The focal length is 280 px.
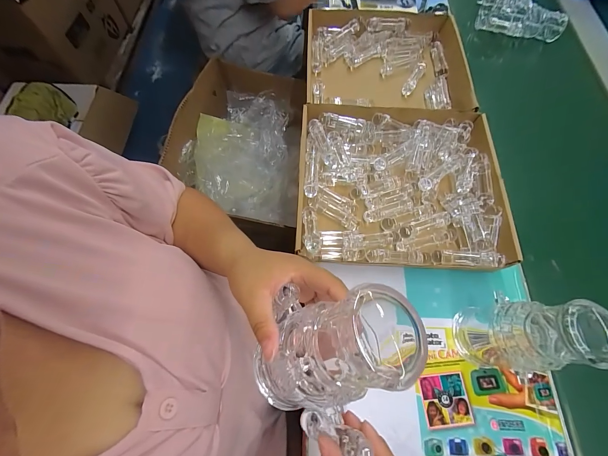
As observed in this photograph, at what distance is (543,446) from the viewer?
348mm

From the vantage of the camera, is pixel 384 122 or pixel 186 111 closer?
pixel 384 122

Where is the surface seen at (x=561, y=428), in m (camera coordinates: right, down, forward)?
(0.330, 0.256, 0.356)

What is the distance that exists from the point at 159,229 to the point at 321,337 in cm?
22.7

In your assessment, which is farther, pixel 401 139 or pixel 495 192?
pixel 401 139

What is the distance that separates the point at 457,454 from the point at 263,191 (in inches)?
24.21

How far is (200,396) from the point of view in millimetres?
260

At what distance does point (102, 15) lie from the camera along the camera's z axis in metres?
1.375

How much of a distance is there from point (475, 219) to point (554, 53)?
1.763 feet

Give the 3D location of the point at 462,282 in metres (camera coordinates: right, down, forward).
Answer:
(0.241, 0.083, 0.423)

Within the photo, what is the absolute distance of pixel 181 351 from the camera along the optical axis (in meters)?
0.253

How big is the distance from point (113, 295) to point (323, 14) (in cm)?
64.8

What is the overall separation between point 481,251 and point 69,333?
18.46 inches

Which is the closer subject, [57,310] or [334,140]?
[57,310]

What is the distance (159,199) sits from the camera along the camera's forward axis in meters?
0.323

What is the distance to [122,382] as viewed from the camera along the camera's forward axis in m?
0.219

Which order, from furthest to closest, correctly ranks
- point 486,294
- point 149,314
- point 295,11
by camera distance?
1. point 295,11
2. point 486,294
3. point 149,314

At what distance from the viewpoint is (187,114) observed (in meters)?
0.671

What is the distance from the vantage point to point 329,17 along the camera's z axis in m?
0.584

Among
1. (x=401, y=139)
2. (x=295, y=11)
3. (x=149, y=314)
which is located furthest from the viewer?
(x=295, y=11)

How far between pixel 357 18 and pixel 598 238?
77.9 cm

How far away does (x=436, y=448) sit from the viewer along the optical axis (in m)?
0.347

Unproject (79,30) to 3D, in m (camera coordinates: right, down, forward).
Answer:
(-0.921, -0.810, 1.138)
